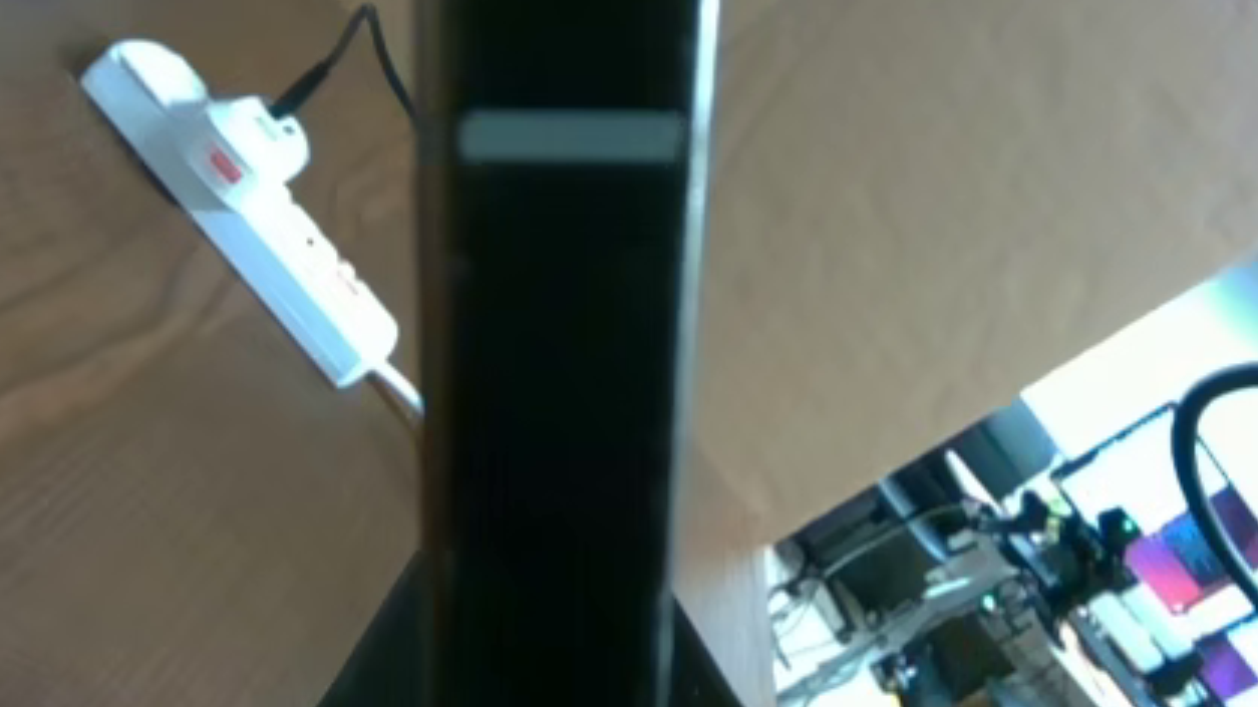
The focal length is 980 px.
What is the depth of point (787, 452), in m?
0.91
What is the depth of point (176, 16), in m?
0.62
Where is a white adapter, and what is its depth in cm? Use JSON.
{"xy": [224, 154], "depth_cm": 46.5}
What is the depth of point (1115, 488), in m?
2.38
